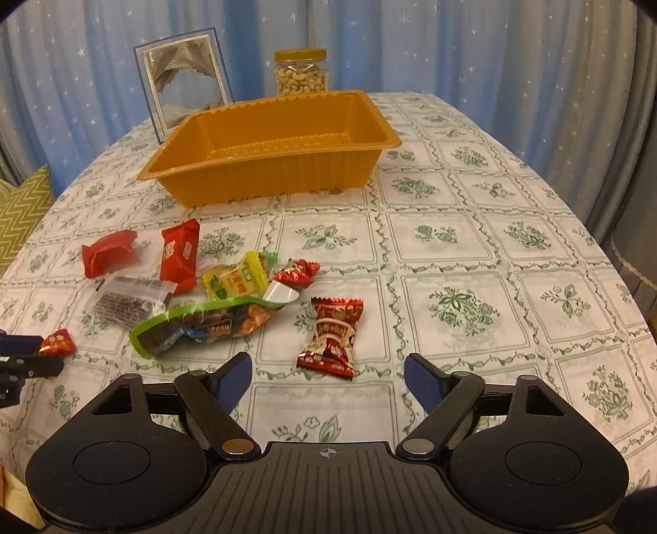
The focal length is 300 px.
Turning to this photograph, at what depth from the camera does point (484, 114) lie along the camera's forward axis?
772 mm

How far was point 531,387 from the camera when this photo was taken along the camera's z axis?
0.07 m

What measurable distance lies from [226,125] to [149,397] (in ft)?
1.44

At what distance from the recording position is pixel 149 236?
0.952 ft

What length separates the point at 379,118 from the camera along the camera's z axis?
31.0cm

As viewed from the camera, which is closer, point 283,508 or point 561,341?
point 283,508

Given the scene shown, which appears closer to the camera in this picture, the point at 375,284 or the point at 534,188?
the point at 375,284

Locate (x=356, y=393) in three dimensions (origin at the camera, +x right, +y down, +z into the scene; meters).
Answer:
(0.017, 0.063, 0.169)

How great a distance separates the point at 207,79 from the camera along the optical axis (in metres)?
0.47

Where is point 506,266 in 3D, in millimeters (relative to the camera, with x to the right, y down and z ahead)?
(153, -15, 230)

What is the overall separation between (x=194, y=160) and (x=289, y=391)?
13.86 inches

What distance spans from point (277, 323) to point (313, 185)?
172 millimetres

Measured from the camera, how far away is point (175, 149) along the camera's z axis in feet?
1.08

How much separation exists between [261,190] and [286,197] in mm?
28

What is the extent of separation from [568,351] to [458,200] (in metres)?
0.20

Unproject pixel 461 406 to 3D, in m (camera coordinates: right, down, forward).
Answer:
(0.035, 0.032, 0.071)

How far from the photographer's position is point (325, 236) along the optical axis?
269mm

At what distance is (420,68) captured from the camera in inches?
25.36

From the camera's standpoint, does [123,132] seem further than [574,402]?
Yes

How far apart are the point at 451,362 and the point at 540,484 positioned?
145mm

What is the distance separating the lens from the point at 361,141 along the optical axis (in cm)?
36.2

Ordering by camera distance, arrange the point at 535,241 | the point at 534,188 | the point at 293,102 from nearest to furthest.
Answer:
the point at 535,241 < the point at 534,188 < the point at 293,102

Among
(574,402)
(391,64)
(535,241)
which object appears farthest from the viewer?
(391,64)
